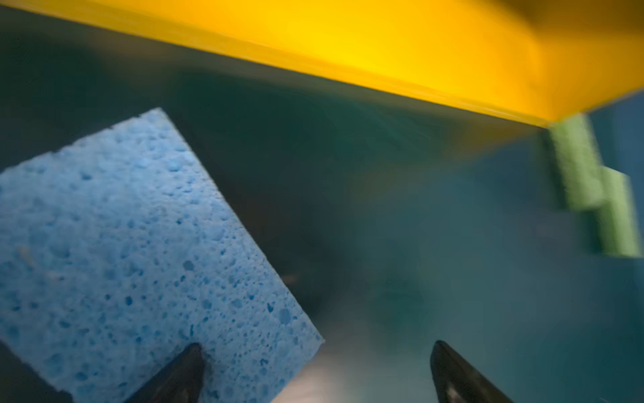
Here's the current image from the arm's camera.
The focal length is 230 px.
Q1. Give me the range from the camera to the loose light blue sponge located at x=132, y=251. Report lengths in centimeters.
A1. It's about 8.2 cm away.

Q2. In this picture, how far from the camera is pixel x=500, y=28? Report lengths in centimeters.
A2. Roughly 23.6 cm.

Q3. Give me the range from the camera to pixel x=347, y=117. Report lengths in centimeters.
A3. Estimated at 14.8 cm.

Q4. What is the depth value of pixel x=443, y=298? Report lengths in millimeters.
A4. 167 mm from the camera.

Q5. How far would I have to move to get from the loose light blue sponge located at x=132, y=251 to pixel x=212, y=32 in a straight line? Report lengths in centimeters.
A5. I'd say 10.1 cm.

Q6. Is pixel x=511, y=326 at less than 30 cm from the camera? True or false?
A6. true

